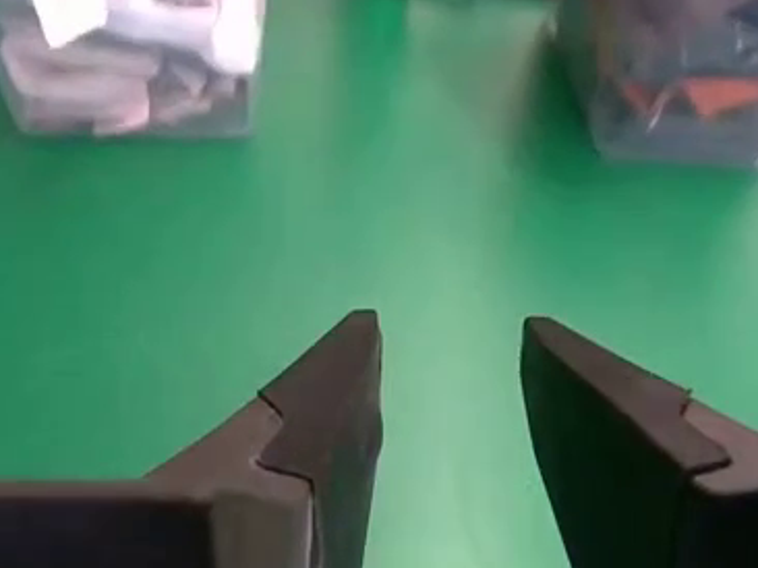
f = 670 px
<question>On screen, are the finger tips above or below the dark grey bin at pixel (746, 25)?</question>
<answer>The finger tips appear below the dark grey bin at pixel (746, 25) in the image.</answer>
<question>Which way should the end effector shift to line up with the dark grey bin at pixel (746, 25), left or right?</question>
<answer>For the dark grey bin at pixel (746, 25), it's right.</answer>
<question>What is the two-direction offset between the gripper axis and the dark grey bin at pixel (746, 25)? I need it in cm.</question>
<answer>To center the dark grey bin at pixel (746, 25) on the tool axis, the gripper moves 20.2 cm right and 2.8 cm up.</answer>
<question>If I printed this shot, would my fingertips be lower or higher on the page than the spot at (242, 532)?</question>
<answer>The fingertips are higher in the shot.</answer>
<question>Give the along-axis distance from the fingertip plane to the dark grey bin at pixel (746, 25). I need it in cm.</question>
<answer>Something like 31.5 cm.</answer>
